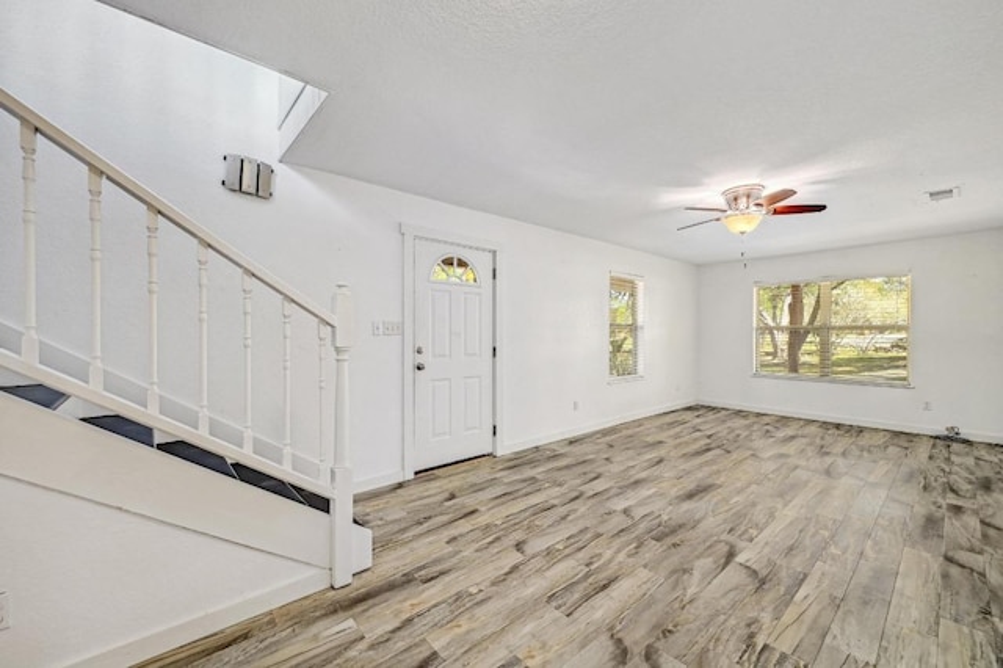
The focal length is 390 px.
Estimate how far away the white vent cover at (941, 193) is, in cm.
324.2
